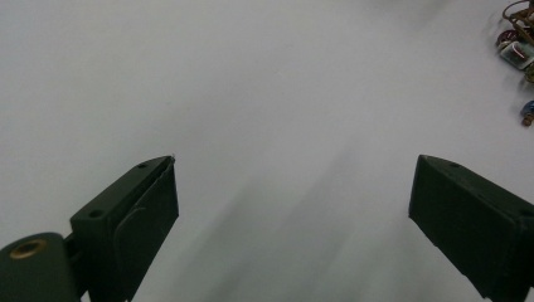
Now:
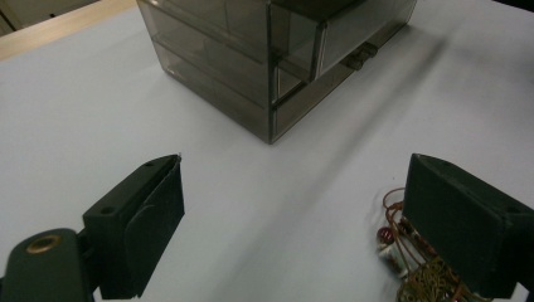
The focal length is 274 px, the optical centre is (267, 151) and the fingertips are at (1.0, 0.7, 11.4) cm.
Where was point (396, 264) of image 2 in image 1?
[520, 56]
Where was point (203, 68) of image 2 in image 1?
out of view
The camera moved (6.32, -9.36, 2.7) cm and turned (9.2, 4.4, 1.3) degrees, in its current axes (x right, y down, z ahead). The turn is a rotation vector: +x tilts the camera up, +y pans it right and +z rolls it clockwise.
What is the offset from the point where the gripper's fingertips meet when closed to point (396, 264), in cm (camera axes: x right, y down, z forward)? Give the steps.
In image 1: (520, 56)
Lens distortion: small
With the camera's turn undone = (520, 56) rotated by (-9.2, -4.4, -1.3) degrees = (473, 102)
Parallax in y = 102 − 264 = -162 px
Pixels from centre = 102 − 151 = -49 px
Depth = (focal length × move down − pixels from centre × move ahead) ÷ parallax = (274 × (-9.36) − (-49) × 2.7) ÷ (-162) = (-2564.64 − (-132.3)) ÷ (-162) = -2432.34 ÷ (-162) = 15.0 cm
Right of the camera = (x − centre x) × depth ÷ focal length = (396 − 267) × 15.0 ÷ 274 = 7.1 cm
Down from the camera = (y − centre y) × depth ÷ focal length = (264 − 151) × 15.0 ÷ 274 = 6.2 cm
Offset = (right, down, depth) − fingertips = (7.1, 6.2, 15.0) − (1.0, 0.7, 11.4) = (6.1, 5.5, 3.6) cm
Would closing now pinch that exact spot? no
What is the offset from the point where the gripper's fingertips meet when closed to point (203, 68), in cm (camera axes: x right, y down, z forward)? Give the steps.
In image 1: out of view, so can't triangulate
Depth ≈ 19.6 cm
Right of the camera = (x − centre x) × depth ÷ focal length = (203 − 267) × 19.6 ÷ 274 = -4.6 cm
Down from the camera = (y − centre y) × depth ÷ focal length = (68 − 151) × 19.6 ÷ 274 = -5.9 cm
Offset = (right, down, depth) − fingertips = (-4.6, -5.9, 19.6) − (1.0, 0.7, 11.4) = (-5.6, -6.6, 8.2) cm
Would closing now pinch that exact spot? no
